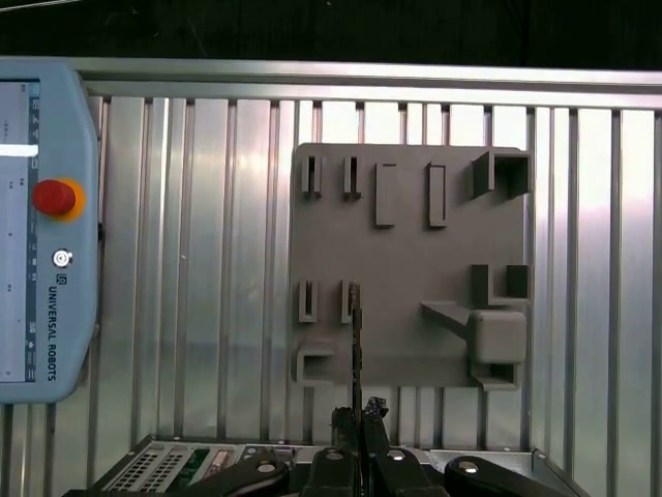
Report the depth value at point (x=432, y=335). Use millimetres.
Roughly 366 millimetres.
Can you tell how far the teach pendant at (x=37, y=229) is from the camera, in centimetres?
Roughly 34.4 centimetres.
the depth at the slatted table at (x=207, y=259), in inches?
Roughly 14.8 inches.
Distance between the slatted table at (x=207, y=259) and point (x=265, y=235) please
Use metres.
Roughly 0.057 metres.
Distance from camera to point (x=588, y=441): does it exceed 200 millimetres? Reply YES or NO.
YES.
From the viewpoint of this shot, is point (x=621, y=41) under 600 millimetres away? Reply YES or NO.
NO.
